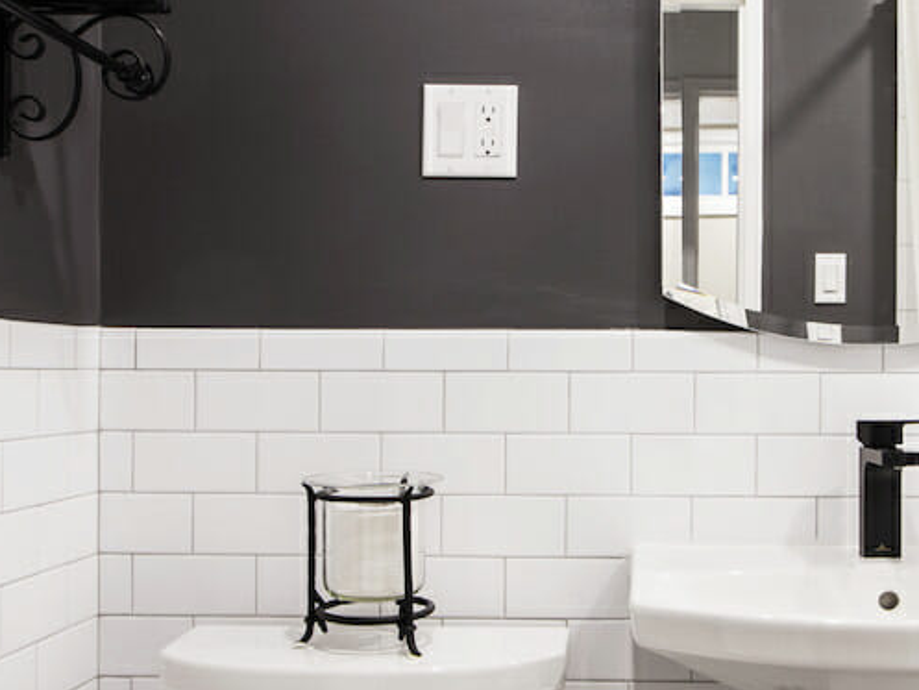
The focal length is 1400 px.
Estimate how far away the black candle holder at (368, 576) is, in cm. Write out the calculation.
Edges: (408, 476), (409, 655)
Actual size: about 20.0 cm
Size in pixels = sqrt((409 - 408)^2 + (655 - 476)^2) = 179 px
Distance from the camera = focal length * actual size / size in pixels = 1400 * 20.0 / 179 = 156.4 cm
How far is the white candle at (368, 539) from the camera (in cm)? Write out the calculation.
Edges: (374, 490), (374, 602)
Actual size: about 12.6 cm
Size in pixels = 602 - 490 = 112 px
Distance from the camera = focal length * actual size / size in pixels = 1400 * 12.6 / 112 = 157.5 cm
